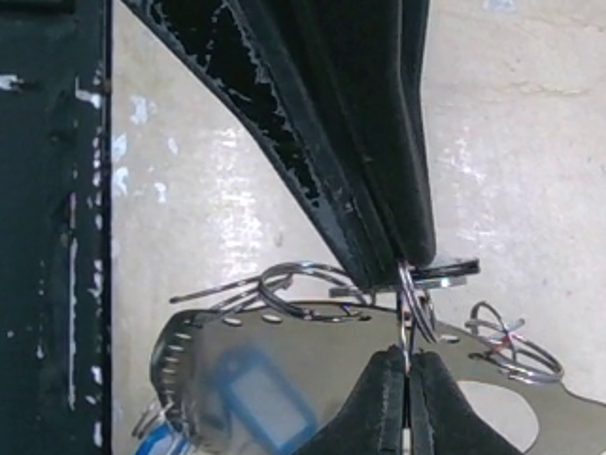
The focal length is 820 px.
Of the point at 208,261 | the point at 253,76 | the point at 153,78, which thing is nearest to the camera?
the point at 253,76

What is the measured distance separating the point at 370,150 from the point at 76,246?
229 millimetres

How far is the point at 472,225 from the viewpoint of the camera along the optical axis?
13.64 inches

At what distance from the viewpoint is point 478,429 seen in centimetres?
9.9

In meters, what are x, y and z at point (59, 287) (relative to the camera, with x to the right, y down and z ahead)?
(-0.087, 0.022, 0.313)

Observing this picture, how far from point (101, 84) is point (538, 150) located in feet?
0.626

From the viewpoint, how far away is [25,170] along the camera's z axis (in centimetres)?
32.6

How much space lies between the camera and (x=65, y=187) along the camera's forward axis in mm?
327

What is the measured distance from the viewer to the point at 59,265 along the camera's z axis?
1.038ft

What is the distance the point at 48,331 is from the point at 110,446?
0.153 ft

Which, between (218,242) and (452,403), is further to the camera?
(218,242)

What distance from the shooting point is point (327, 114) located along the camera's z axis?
0.107m

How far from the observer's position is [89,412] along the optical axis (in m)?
0.300

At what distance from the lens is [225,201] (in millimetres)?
336

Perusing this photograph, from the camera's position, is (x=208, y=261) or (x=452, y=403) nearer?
(x=452, y=403)

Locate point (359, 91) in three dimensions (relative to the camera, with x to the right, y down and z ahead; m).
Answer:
(0.007, -0.017, 0.103)

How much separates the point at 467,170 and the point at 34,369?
18.8 cm

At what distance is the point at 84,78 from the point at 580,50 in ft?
0.753

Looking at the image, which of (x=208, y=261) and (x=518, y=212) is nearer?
(x=208, y=261)

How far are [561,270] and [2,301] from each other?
220 mm

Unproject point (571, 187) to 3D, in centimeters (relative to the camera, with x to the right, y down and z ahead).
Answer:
(12.2, -1.8, 35.9)

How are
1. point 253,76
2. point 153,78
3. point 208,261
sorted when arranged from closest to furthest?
point 253,76 < point 208,261 < point 153,78

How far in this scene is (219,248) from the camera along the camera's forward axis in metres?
0.328
